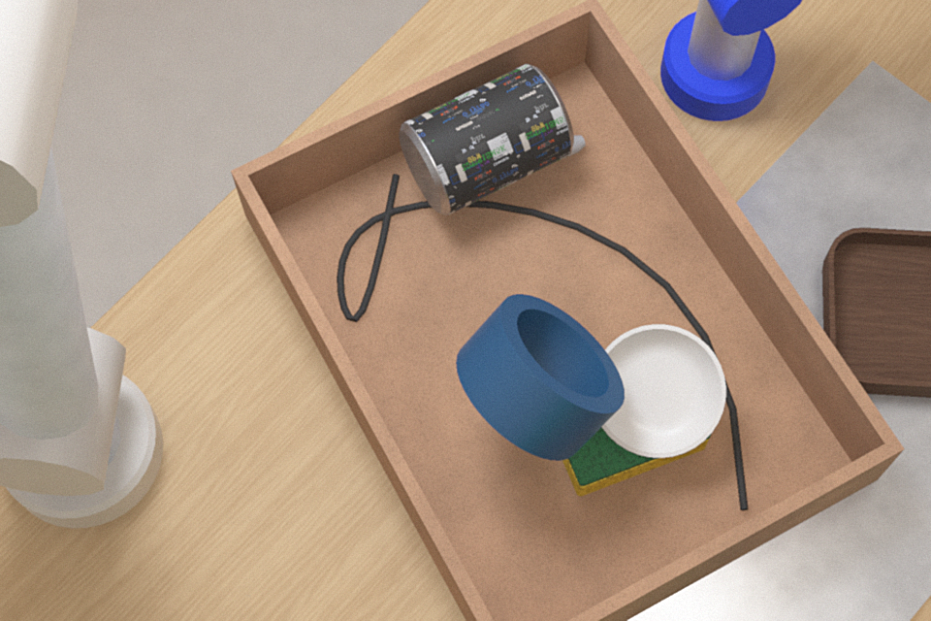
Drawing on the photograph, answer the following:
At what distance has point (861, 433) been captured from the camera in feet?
3.384

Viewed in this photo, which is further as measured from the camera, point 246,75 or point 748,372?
point 246,75

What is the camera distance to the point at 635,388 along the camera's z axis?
1.048 m

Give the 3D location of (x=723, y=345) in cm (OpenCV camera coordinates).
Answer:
(18.7, 2.6, 110.7)

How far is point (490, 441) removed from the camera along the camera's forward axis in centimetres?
108.2

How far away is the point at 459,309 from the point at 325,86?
36.73 inches

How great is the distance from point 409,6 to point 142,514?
1120 millimetres

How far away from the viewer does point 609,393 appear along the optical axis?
99.1cm

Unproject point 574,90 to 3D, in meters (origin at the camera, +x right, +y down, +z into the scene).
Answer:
(0.085, -0.171, 1.188)

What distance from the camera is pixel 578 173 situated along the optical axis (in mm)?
1161

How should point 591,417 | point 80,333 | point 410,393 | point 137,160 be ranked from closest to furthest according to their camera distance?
point 80,333 → point 591,417 → point 410,393 → point 137,160

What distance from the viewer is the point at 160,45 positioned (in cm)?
201.5

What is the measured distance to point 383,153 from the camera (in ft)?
3.802

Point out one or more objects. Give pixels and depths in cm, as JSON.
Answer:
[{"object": "can", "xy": [487, 139], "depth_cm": 108.0}]

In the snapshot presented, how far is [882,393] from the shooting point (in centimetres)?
109.2

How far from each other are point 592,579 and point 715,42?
397 millimetres

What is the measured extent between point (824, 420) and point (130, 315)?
51.0 centimetres

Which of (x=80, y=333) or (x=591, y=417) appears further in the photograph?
(x=591, y=417)
